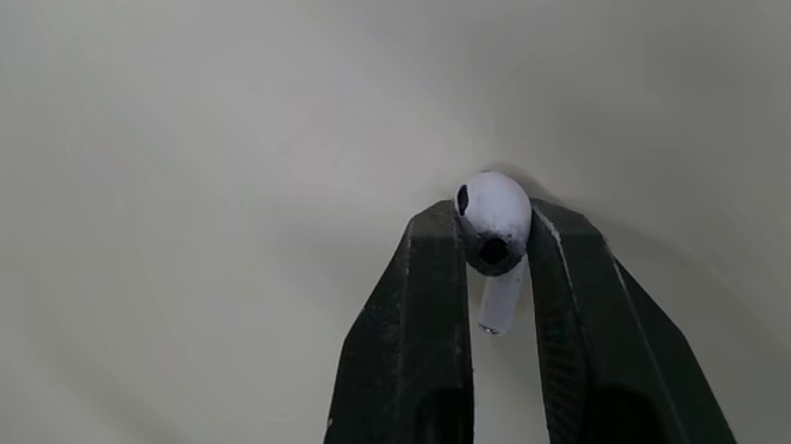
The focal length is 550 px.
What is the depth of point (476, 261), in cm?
9.3
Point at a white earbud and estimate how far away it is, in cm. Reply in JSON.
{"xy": [494, 222], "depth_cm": 9.1}
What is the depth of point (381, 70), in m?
0.11
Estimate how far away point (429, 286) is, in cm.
7.0
